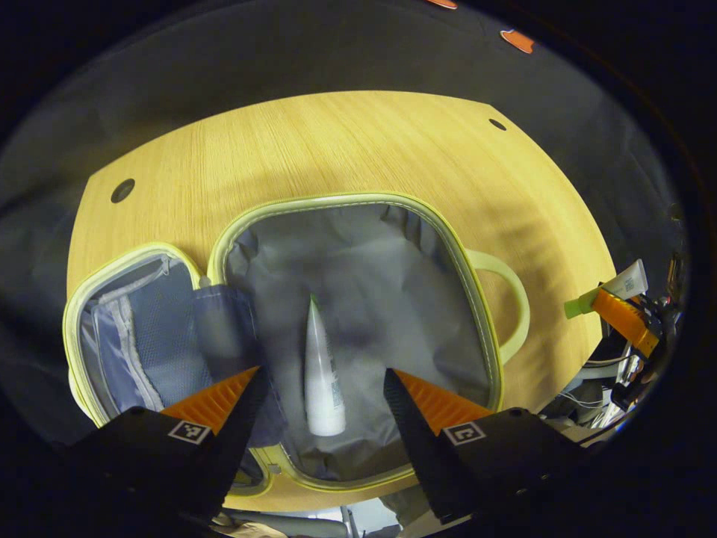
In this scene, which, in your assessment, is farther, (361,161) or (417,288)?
(361,161)

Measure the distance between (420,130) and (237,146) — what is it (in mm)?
323

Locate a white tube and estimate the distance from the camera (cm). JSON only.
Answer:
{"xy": [323, 381], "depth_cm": 19.1}

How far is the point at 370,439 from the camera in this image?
0.626ft

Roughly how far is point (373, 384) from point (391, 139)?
403 millimetres

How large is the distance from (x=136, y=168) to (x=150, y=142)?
8.0 centimetres

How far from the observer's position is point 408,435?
8.6cm

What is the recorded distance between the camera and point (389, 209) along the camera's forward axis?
0.234 m

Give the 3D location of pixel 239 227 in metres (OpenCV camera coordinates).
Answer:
(-0.109, -0.044, 0.198)

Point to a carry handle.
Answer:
(523, 310)

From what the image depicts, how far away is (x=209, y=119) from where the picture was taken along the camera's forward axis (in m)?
0.303

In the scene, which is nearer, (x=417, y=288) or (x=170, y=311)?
(x=170, y=311)

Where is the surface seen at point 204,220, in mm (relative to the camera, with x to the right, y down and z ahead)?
(-198, -73, 258)

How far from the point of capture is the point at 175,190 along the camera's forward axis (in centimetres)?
26.1

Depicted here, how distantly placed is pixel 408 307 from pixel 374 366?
0.079 metres

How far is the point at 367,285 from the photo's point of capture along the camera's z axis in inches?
10.27

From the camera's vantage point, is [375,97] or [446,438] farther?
[375,97]

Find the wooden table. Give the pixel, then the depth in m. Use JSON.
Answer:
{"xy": [335, 142], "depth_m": 0.325}

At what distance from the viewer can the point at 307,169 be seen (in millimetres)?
302

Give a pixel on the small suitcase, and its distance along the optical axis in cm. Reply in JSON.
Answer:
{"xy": [364, 198], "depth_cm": 22.1}

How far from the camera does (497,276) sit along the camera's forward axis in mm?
300
